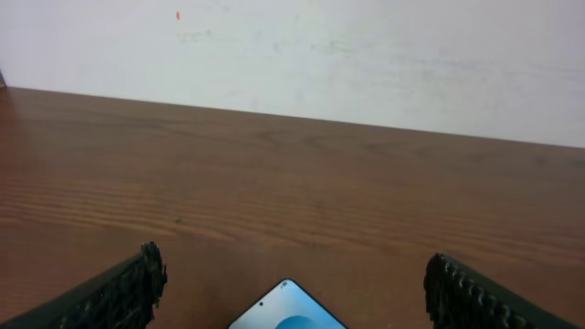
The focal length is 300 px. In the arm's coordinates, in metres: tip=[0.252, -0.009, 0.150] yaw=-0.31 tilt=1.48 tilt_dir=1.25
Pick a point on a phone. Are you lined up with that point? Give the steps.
Phone: at (287, 310)
Going straight down, the gripper lands: below the image
Error right in the image ~ 0.012 m
Error up in the image ~ 0.083 m
Image right, in the arm's axes = (cos(yaw), sin(yaw)) = (cos(-0.31), sin(-0.31)) = (0.952, -0.305)
Image up, in the arm's axes = (-sin(yaw), cos(yaw)) = (0.305, 0.952)
Move = error right * image right + error up * image up = 0.012 * (0.952, -0.305) + 0.083 * (0.305, 0.952) = (0.037, 0.075) m
Target = tip + move = (0.252, -0.009) + (0.037, 0.075) = (0.289, 0.066) m
Length of the move = sqrt(0.037**2 + 0.075**2) = 0.084 m
Lined up (within 0.02 m)? 0.084 >= 0.02, so no
